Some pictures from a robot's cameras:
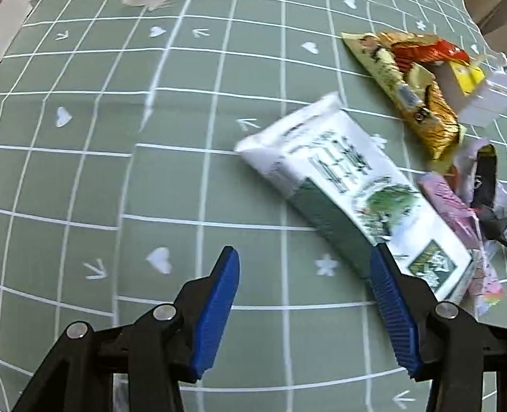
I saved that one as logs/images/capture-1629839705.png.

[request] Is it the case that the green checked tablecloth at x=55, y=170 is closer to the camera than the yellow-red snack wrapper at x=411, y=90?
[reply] yep
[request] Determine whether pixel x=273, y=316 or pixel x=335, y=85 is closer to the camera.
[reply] pixel x=273, y=316
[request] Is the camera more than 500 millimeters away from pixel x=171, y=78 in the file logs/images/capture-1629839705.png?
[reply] nope
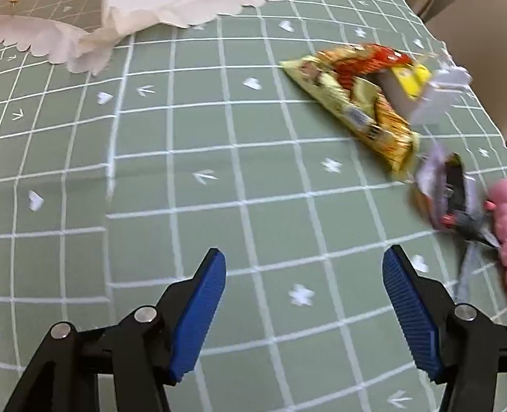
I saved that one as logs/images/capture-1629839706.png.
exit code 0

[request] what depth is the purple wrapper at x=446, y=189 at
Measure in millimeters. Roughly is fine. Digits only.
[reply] 215
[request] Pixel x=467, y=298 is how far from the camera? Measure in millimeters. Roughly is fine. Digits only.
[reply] 203
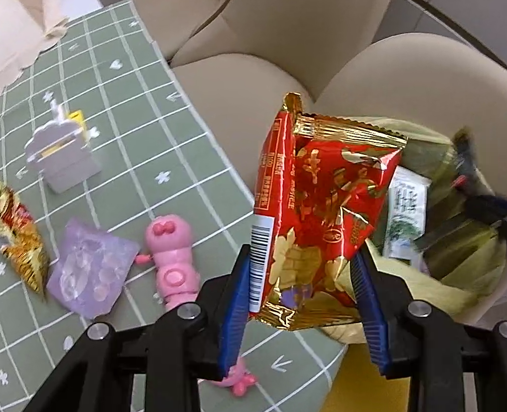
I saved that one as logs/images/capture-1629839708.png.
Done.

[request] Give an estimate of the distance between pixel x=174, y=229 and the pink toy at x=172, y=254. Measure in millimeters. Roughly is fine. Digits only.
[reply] 19
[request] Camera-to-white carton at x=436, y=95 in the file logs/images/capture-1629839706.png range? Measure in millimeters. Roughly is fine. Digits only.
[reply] 230
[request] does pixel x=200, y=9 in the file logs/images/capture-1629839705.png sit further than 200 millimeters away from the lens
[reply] yep
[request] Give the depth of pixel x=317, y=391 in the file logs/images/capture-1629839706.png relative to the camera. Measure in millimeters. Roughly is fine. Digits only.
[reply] 170
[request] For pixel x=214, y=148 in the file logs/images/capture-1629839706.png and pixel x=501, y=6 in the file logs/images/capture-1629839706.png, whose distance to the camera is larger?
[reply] pixel x=501, y=6 in the file logs/images/capture-1629839706.png
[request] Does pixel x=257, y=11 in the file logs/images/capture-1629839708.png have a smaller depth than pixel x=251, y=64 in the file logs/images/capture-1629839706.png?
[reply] nope
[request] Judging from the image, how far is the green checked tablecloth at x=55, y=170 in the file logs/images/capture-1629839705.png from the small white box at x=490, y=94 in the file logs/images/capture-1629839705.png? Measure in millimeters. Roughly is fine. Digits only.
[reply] 352
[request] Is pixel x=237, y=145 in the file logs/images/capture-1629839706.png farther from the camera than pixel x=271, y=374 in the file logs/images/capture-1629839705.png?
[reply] yep
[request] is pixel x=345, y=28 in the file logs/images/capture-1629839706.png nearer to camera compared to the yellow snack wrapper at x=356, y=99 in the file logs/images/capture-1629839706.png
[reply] nope
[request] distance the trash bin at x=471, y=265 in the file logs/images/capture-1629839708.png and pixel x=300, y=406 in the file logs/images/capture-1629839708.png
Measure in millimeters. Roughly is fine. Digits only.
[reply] 217
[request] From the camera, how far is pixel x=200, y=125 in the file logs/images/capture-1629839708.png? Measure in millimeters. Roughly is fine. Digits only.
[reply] 305
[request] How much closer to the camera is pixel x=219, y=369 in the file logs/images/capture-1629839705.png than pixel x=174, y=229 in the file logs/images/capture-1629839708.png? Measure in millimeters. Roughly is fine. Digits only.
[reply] 67
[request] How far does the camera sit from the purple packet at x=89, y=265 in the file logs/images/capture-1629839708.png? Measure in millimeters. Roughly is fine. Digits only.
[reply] 235
